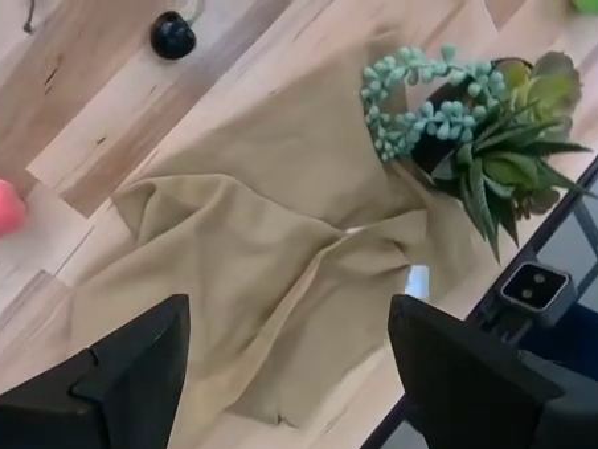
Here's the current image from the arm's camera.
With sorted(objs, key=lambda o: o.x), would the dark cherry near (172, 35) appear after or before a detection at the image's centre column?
before
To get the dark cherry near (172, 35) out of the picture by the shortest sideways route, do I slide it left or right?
left
